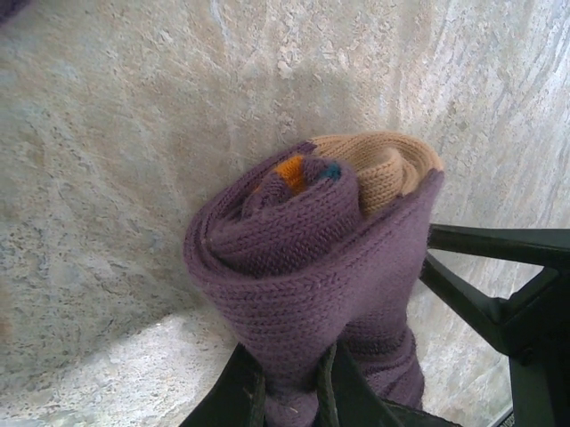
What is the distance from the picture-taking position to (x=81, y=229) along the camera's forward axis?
0.084 meters

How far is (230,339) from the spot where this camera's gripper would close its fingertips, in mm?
30

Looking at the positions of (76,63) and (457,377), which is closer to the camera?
(76,63)

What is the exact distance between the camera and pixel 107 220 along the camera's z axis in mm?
87

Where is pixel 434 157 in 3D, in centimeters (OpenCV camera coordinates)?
(4.1, -1.6, 9.6)

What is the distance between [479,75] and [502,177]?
66mm

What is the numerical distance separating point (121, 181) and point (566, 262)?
0.147 meters

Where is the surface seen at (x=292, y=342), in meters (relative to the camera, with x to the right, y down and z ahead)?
(0.002, 0.025, 0.068)

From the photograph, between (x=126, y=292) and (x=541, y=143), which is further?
(x=541, y=143)

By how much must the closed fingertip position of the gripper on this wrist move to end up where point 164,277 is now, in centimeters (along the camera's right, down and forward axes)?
(-3.5, -1.5, 0.3)

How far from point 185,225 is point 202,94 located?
3.6 centimetres

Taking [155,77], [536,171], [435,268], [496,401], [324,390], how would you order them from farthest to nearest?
1. [496,401]
2. [536,171]
3. [435,268]
4. [155,77]
5. [324,390]

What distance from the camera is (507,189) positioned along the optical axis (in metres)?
0.206

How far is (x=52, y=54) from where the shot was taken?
7.3 cm

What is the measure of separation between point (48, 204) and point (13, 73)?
0.028 metres

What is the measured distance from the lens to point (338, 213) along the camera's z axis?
7.8 cm

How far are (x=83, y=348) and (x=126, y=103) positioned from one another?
0.210 feet

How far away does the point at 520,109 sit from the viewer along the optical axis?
19.2 centimetres

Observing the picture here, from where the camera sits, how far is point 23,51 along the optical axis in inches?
2.78

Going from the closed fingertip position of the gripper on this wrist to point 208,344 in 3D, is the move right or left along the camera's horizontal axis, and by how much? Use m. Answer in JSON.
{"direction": "left", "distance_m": 0.026}

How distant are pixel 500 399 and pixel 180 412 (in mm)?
291

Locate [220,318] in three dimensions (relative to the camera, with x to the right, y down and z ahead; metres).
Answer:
(-0.021, 0.034, 0.113)

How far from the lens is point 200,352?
0.112 metres

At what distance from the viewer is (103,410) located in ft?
0.321

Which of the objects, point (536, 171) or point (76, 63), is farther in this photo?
point (536, 171)

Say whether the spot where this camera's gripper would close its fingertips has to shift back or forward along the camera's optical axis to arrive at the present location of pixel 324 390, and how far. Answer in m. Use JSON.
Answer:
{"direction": "back", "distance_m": 0.035}

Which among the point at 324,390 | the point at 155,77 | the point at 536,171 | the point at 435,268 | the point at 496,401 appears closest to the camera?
the point at 324,390
